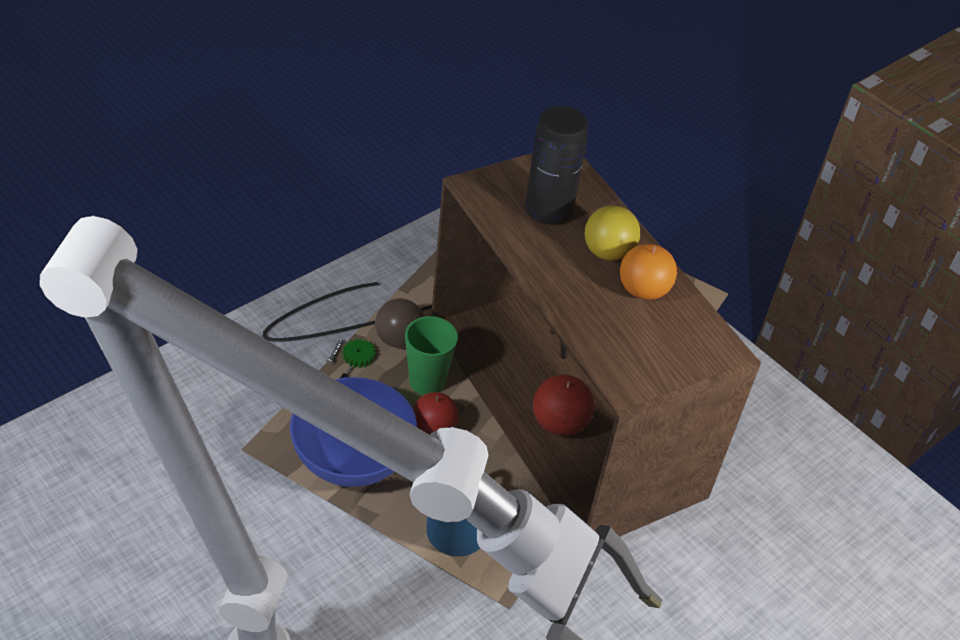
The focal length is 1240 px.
I'd like the distance from the camera to the spot at (669,468). Use a full sentence.
Measured from the camera, the spot at (669,468) is 4.9 ft away.
How far is it from the gear at (359,353) over to the ball at (612,232)? Use a full sentence.
The straight-line distance between the gear at (359,353) and the ball at (612,232) is 1.4 ft.
What's the as-the-crow-flies distance from the jar at (556,165) to the spot at (669,468)? Use a full sentence.
The direct distance between the jar at (556,165) and the spot at (669,468) works out to 1.3 ft.
